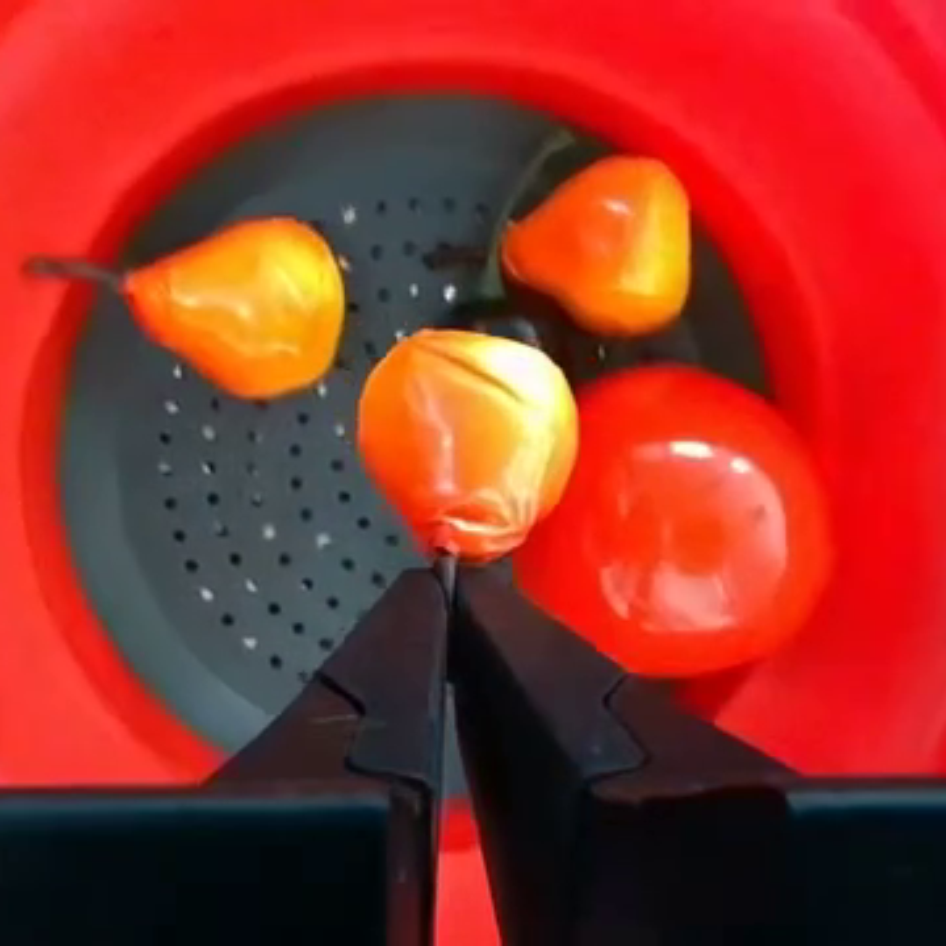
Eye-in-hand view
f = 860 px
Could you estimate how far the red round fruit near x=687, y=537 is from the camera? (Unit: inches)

~5.4 in

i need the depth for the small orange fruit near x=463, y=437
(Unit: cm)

~10.5 cm

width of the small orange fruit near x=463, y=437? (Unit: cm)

~2.8 cm

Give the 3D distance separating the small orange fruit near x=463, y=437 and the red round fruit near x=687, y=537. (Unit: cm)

~5.2 cm

